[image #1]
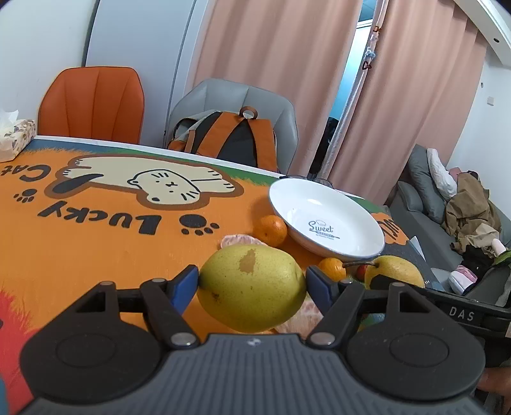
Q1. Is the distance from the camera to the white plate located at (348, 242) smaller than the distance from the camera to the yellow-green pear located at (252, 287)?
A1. No.

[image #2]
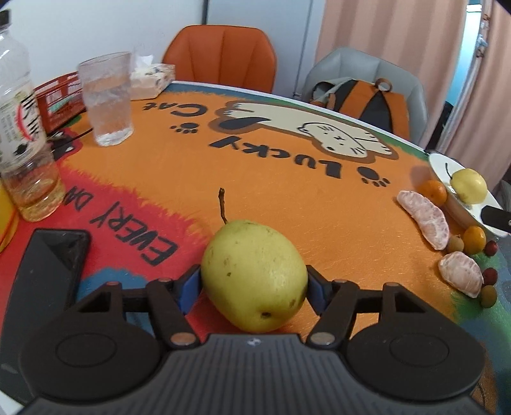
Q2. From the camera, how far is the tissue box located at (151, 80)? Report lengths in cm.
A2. 39.4 cm.

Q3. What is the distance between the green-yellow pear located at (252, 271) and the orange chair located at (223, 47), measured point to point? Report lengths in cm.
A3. 104.6 cm.

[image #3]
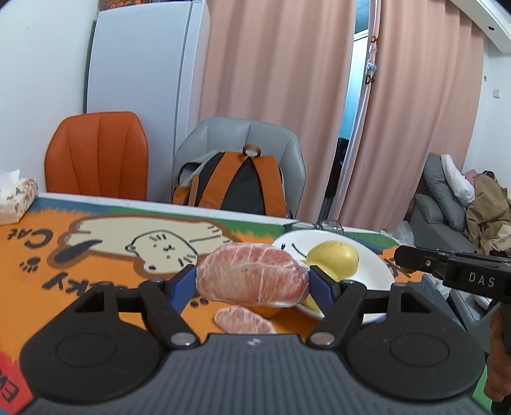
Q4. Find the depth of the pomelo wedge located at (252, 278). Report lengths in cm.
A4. 12.9 cm.

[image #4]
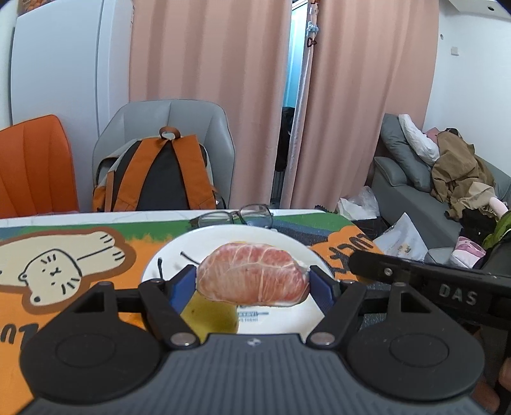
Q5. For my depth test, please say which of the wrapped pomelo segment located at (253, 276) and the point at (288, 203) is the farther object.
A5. The point at (288, 203).

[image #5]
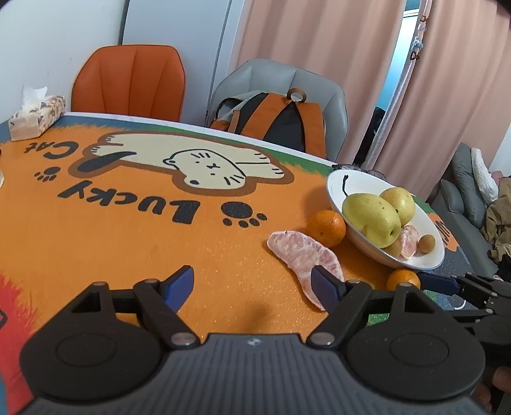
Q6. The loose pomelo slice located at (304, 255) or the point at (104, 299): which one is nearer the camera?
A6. The point at (104, 299).

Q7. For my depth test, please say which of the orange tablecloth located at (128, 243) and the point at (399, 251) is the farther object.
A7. The point at (399, 251).

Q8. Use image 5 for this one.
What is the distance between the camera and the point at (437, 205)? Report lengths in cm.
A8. 156.3 cm.

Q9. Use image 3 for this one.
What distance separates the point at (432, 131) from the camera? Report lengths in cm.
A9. 147.8 cm.

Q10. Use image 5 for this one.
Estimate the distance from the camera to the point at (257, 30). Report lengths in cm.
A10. 110.1 cm.

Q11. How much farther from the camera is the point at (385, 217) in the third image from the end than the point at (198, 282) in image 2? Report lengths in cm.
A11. 168.2 cm.

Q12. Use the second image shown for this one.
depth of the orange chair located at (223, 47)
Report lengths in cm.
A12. 84.2 cm.

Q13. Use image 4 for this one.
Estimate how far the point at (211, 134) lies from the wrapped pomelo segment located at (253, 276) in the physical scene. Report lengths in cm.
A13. 62.5 cm.

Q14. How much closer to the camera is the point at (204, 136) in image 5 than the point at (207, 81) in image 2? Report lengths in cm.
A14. 48.2 cm.

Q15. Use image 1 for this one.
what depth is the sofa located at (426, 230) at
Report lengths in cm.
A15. 146.0 cm.

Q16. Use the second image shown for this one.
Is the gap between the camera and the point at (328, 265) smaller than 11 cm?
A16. No.

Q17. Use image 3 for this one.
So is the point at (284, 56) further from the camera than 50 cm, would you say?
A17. Yes.

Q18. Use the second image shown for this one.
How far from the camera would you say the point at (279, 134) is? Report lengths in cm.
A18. 35.3 cm.

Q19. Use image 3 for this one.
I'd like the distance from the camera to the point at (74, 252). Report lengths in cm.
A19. 30.6 cm.

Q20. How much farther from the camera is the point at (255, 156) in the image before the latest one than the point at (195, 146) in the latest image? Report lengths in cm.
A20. 112.7 cm.

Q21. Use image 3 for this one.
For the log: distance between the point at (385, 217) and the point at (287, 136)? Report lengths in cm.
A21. 144.7 cm.

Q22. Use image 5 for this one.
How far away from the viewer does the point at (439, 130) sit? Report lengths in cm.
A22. 129.8 cm.

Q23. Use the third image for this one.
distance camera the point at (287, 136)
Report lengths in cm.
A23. 82.6 cm.

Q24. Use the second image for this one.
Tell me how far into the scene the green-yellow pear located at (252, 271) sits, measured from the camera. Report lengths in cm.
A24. 11.6 cm.

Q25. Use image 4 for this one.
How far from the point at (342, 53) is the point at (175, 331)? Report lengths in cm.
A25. 171.1 cm.

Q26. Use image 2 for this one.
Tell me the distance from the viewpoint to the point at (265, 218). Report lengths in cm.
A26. 22.5 cm.

